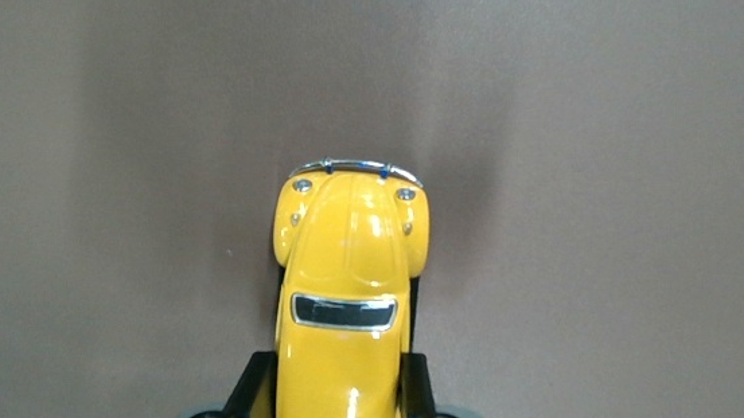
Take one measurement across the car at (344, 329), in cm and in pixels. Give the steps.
True span ≈ 3.9 cm
Edges: (275, 328), (411, 331)
Span in the image = √((411 - 275)² + (331 - 328)²) = 136 px
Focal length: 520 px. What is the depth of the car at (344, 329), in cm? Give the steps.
Depth = focal length · true span / span in the image = 520 · 3.9 / 136 = 14.9 cm
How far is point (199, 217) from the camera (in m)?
0.17
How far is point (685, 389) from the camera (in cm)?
18.0
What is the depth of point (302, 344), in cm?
14.3
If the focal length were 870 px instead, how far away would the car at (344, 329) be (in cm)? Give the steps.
Depth = focal length · true span / span in the image = 870 · 3.9 / 136 = 24.9 cm
